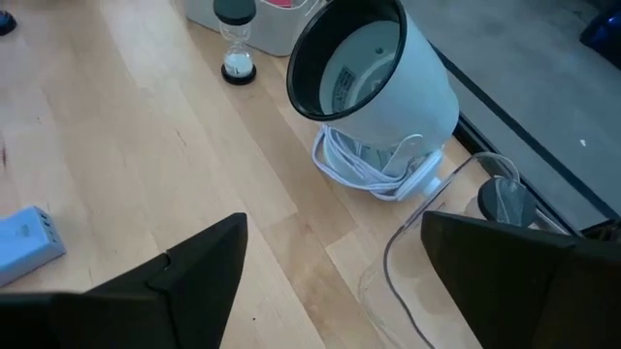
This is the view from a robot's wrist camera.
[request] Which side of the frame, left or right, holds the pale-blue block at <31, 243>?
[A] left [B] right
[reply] [A] left
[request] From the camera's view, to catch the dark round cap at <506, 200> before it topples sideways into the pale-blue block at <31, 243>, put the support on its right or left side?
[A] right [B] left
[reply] [B] left
